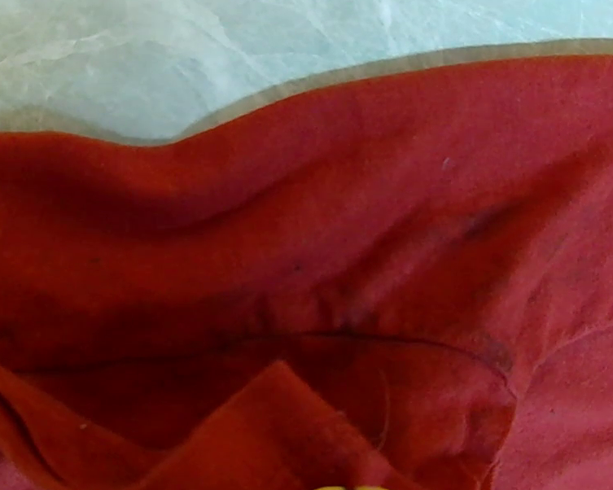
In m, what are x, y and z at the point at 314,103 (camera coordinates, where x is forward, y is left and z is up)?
(0.140, -0.002, 0.037)

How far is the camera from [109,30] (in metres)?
0.129

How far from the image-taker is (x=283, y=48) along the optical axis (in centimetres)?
14.0

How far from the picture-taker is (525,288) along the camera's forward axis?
6.18 inches

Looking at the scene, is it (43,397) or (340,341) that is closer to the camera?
(43,397)

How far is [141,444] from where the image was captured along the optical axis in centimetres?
13.0

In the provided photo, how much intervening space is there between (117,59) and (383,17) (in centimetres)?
7.5

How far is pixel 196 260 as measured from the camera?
0.444 feet

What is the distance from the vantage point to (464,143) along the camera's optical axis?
0.494ft

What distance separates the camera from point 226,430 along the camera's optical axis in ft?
0.355

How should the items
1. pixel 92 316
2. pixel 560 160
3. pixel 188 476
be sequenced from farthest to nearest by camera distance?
pixel 560 160 > pixel 92 316 > pixel 188 476

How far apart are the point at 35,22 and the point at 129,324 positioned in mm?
85

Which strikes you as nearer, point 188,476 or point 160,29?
point 188,476

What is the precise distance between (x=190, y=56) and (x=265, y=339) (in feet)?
0.253

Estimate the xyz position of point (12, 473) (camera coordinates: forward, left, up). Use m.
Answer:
(0.127, 0.085, -0.066)

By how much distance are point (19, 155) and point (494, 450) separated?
6.30 inches

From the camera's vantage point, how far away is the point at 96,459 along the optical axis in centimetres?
11.0

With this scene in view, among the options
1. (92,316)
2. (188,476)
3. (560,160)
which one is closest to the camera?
(188,476)

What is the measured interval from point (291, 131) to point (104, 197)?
0.165 feet

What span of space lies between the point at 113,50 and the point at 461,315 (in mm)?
121

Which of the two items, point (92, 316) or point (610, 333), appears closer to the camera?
point (92, 316)

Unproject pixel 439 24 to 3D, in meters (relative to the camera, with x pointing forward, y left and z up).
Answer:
(0.151, -0.040, 0.066)

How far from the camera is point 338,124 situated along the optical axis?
0.141m
